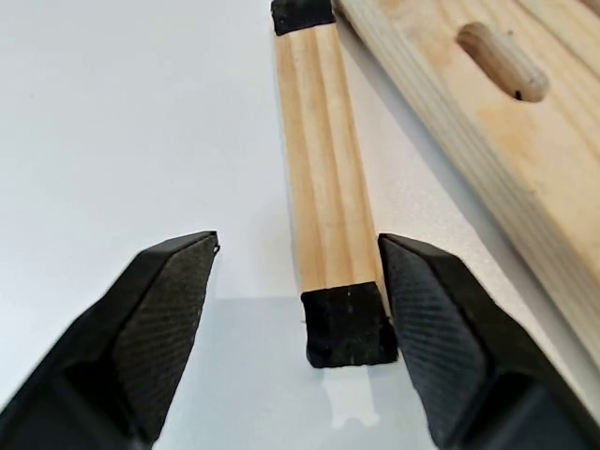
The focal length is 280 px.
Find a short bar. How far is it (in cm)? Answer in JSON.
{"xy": [328, 187], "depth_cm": 9.7}
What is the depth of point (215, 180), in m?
0.118
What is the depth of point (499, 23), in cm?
9.7
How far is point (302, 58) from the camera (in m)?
0.110
